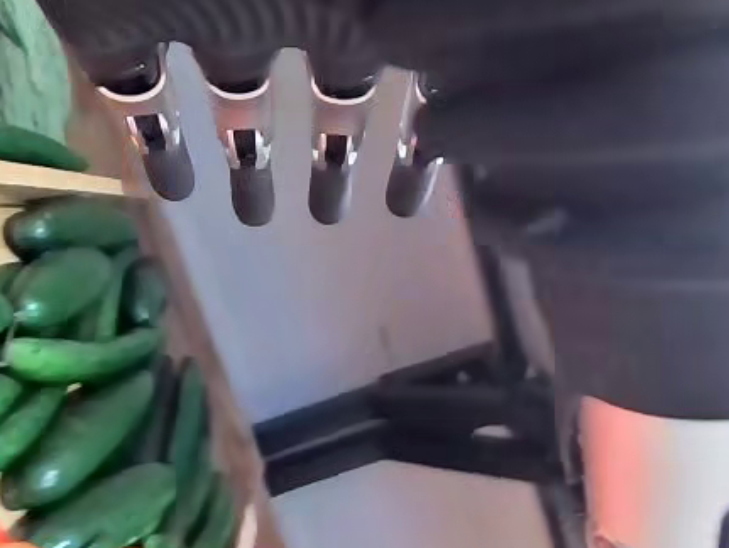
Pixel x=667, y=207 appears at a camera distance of 2.4 in.
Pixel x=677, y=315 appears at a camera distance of 2.8 in.
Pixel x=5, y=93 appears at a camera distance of 15.1 in.
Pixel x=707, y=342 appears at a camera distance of 2.9 in.
